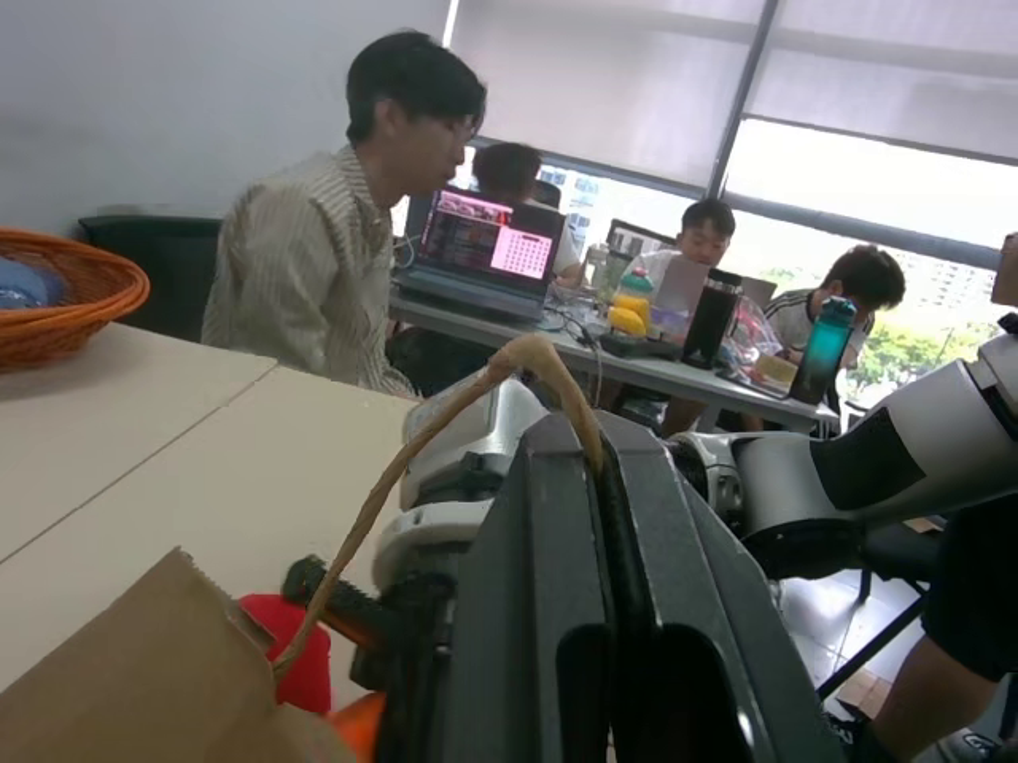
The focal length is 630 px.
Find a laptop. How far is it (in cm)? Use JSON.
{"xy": [485, 253], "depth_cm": 134.0}
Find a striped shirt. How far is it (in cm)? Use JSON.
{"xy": [298, 298], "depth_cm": 90.4}
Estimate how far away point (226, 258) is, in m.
0.886
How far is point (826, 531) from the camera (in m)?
0.315
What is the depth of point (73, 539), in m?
0.385
